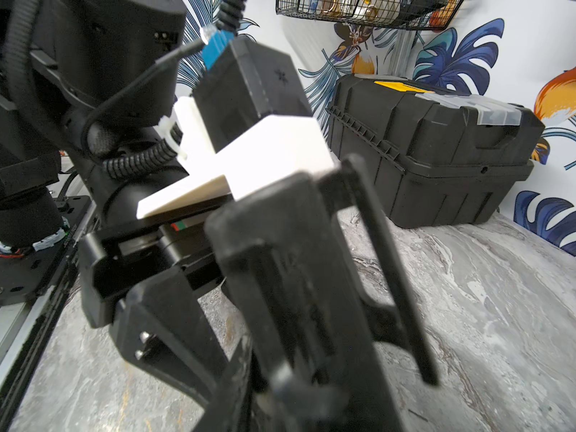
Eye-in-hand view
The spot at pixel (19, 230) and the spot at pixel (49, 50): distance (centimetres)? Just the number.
27.1
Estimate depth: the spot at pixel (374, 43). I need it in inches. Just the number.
25.7
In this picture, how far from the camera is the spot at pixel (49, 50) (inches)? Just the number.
4.6
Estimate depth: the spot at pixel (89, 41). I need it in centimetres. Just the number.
10.8
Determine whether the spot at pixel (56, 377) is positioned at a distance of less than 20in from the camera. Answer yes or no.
yes
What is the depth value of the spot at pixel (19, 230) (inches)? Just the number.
11.0
